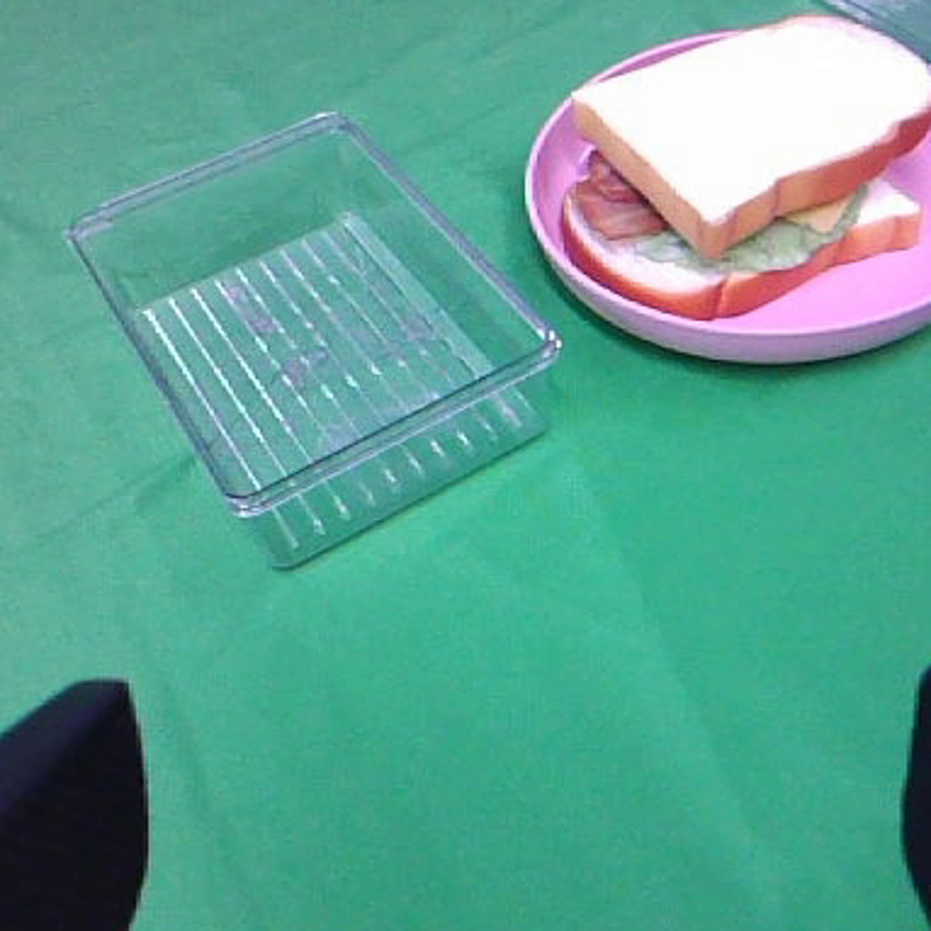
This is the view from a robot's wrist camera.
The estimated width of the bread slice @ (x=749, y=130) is 13.7 cm.
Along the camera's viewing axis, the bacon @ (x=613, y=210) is 50.6 cm out.
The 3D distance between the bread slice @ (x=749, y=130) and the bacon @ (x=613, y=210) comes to 6.4 cm.
